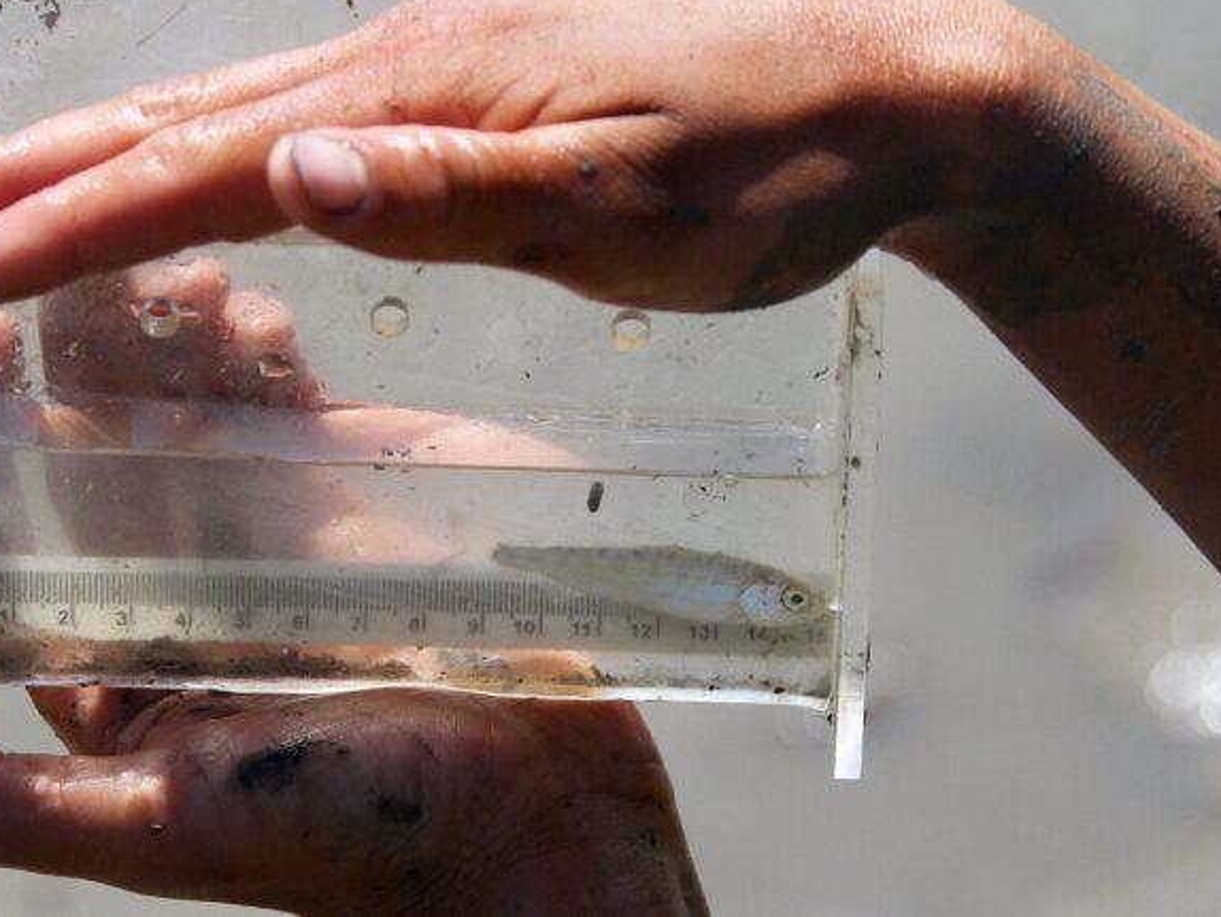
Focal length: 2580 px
Which is farther away in this picture, the silver fish body at 673,584 or the spot at pixel 911,167?
Answer:
The silver fish body at 673,584.
How far is the ruler at 332,607 away from the silver fish body at 673,584? Give it in centimeters.
Answer:
5.9 cm.
Camera distance of the ruler at 332,607? Give it in centimeters.
Answer:
44.2 cm.
From where this photo was taken, how far away is the clear plastic container at 366,430? Give it in centimeters.
Answer:
44.5 cm.
Distance of the spot at pixel 128,305 relative to the clear plastic container at 366,430? Give it in centimeters.
Answer:
4.6 cm.
Guess how far the spot at pixel 128,305 is from the lens. Give it in centimeters.
Answer:
43.1 cm.
Distance from camera to the spot at pixel 581,154: does it exceed 27 cm?
Answer:
Yes.
